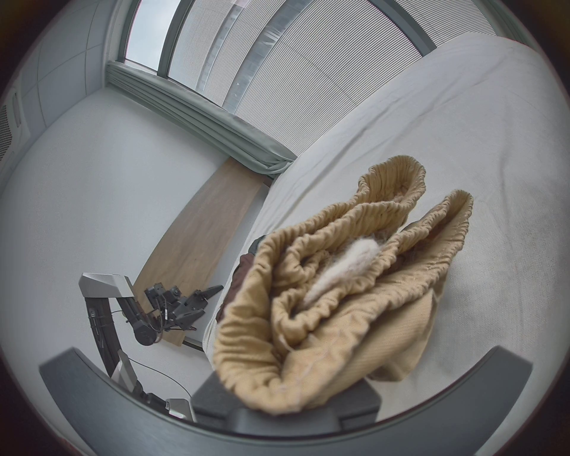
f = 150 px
1. Which one is more distant from the lens: pixel column 187, row 278 or pixel column 234, row 107?
pixel column 234, row 107
2. Please tell me the depth of pixel column 223, row 173 as seen from the camera. Round it.
120 cm
3. How far back from the lens is pixel column 353, row 99? Round it.
80 cm
4. Now find how far pixel column 234, row 107 is from pixel column 186, row 146. Round it.
53 cm
5. Pixel column 147, row 243 is how far from the camera? Round it.
74 cm
6. depth from camera for pixel column 186, row 146
Round it.
110 cm
